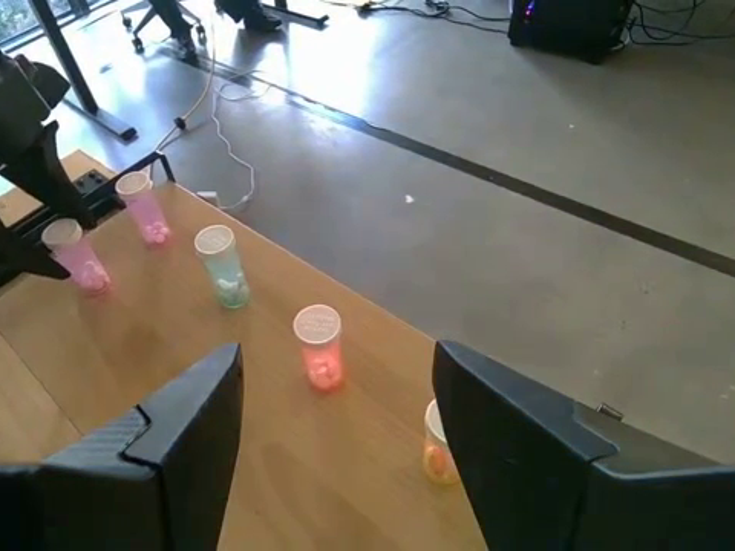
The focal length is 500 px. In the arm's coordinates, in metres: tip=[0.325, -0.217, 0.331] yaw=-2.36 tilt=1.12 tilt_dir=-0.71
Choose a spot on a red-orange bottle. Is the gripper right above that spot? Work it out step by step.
Red-orange bottle: at (320, 345)
Going straight down, the gripper lands: below the image
Gap right in the image: about -0.019 m
Gap up in the image: about 0.098 m
Image right, in the arm's axes = (cos(yaw), sin(yaw)) = (cos(-2.36), sin(-2.36)) = (-0.710, -0.704)
Image up, in the arm's axes = (-sin(yaw), cos(yaw)) = (0.704, -0.710)
Move = gap right * image right + gap up * image up = -0.019 * (-0.710, -0.704) + 0.098 * (0.704, -0.710) = (0.082, -0.056) m
Target = tip + move = (0.325, -0.217) + (0.082, -0.056) = (0.407, -0.273) m
Distance to move = sqrt(0.082^2 + (-0.056)^2) = 0.099 m
Lined up (within 0.02 m)? 0.099 >= 0.02, so no
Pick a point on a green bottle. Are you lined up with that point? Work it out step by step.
Green bottle: at (221, 264)
Going straight down, the gripper lands: below the image
Gap right in the image: about -0.086 m
Gap up in the image: about 0.174 m
Image right, in the arm's axes = (cos(yaw), sin(yaw)) = (cos(-2.36), sin(-2.36)) = (-0.710, -0.704)
Image up, in the arm's axes = (-sin(yaw), cos(yaw)) = (0.704, -0.710)
Move = gap right * image right + gap up * image up = -0.086 * (-0.710, -0.704) + 0.174 * (0.704, -0.710) = (0.184, -0.063) m
Target = tip + move = (0.325, -0.217) + (0.184, -0.063) = (0.509, -0.280) m
Distance to move = sqrt(0.184^2 + (-0.063)^2) = 0.194 m
Lined up (within 0.02 m)? 0.194 >= 0.02, so no
